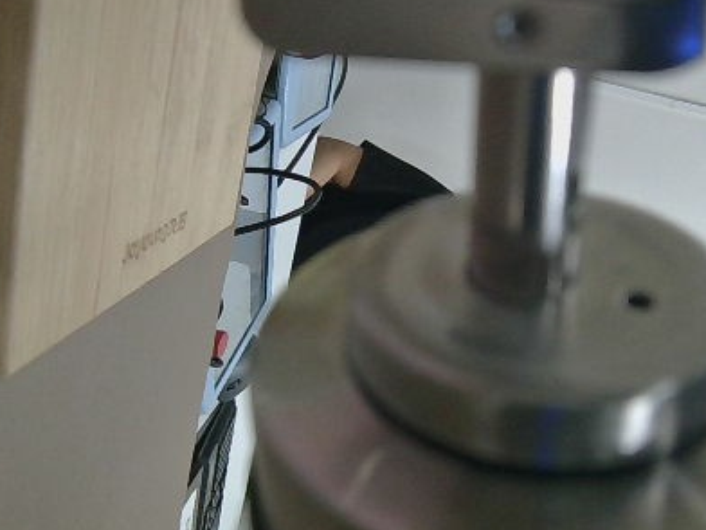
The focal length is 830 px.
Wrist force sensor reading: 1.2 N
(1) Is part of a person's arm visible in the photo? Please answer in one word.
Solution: Yes
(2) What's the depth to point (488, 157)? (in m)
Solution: approximately 0.126 m
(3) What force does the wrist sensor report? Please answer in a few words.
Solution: 1.2 N
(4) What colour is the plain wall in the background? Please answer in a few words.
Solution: White or light grey
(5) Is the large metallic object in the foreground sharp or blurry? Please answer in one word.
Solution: Blurry
